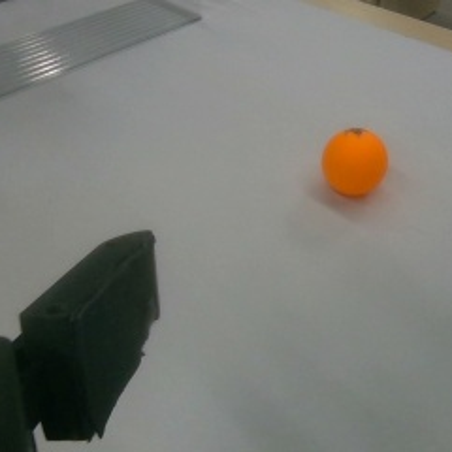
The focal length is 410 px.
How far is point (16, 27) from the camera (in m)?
0.41
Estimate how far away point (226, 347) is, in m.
0.20
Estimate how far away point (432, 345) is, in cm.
19.8
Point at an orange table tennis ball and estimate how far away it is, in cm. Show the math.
Pixel: (355, 153)
Edges: (322, 161), (387, 161)
Size in pixels = 387 - 322 = 65 px
Real size ≈ 3.7 cm
Distance = focal length * real size / size in pixels = 410 * 3.7 / 65 = 23.3 cm
